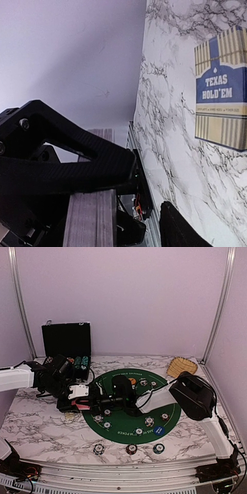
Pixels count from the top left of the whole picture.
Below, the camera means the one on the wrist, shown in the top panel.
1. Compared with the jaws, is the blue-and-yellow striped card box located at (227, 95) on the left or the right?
right
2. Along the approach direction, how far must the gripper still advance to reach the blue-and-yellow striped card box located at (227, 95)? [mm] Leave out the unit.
50
